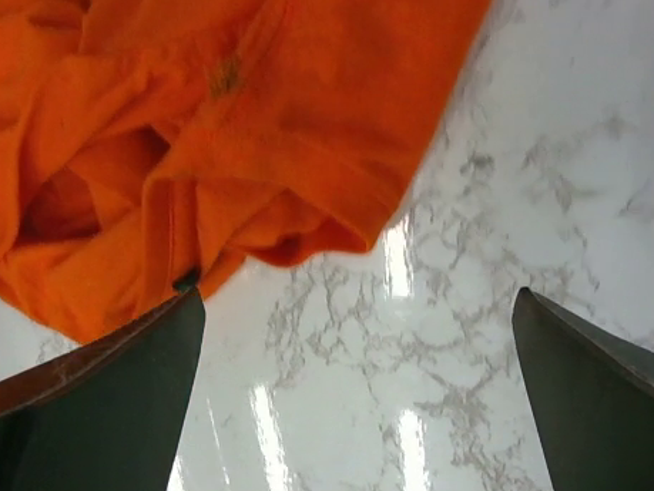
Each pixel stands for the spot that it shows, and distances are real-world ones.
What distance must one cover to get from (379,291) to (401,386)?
0.050 metres

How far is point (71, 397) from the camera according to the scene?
8.7cm

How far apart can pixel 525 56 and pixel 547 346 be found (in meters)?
0.114

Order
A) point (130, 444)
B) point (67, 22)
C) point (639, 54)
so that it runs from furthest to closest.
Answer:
point (67, 22) → point (639, 54) → point (130, 444)

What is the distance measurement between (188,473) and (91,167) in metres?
0.210

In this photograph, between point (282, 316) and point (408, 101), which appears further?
point (282, 316)

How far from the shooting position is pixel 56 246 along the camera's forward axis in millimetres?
286

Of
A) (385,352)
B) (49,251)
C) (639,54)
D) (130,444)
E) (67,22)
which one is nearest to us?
(130,444)

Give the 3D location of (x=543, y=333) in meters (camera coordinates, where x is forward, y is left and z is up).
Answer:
(0.124, -0.049, -0.020)

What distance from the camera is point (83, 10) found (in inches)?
9.07

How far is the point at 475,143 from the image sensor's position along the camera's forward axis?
208mm

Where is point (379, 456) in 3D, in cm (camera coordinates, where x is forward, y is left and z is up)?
(28.5, -2.7, -10.7)

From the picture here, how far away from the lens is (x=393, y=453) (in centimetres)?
28.0

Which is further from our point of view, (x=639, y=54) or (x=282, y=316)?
(x=282, y=316)

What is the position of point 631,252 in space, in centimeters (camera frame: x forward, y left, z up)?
(19.7, -11.2, -0.3)

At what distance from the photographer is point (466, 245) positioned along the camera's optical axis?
22.4 cm

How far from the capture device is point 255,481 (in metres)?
0.334

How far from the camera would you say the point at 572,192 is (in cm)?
19.9

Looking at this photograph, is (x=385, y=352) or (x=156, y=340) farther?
(x=385, y=352)

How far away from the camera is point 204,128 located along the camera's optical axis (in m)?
0.198

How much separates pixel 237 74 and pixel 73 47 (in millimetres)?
78

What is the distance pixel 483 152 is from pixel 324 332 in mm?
117

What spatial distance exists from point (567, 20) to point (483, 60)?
3.1 cm
